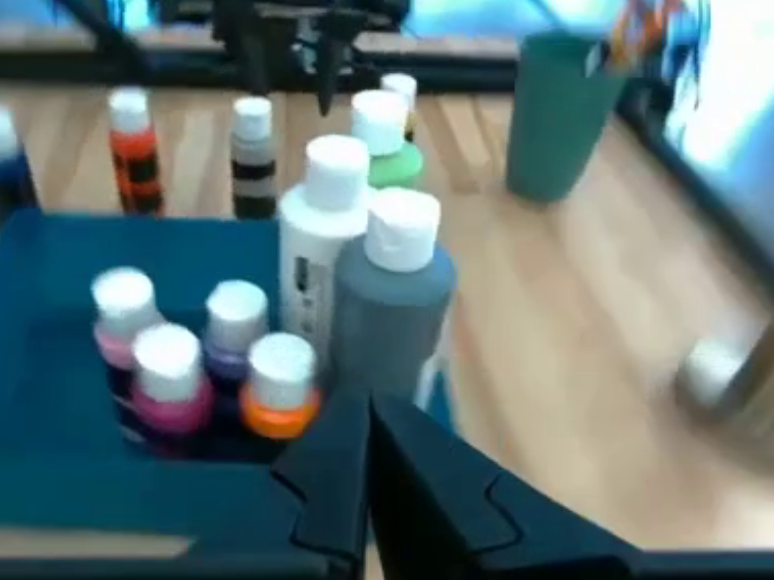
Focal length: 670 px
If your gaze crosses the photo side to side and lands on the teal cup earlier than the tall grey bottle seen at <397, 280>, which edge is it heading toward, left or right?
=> Left
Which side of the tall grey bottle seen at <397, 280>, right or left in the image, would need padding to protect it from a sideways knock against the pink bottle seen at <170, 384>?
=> Left
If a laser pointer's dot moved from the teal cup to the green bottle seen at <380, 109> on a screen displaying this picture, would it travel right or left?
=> Left
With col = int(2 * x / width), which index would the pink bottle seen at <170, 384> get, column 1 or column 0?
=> Column 0
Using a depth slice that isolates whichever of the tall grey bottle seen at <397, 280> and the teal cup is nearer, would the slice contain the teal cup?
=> No
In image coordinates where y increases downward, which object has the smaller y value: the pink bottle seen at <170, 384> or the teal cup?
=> The teal cup
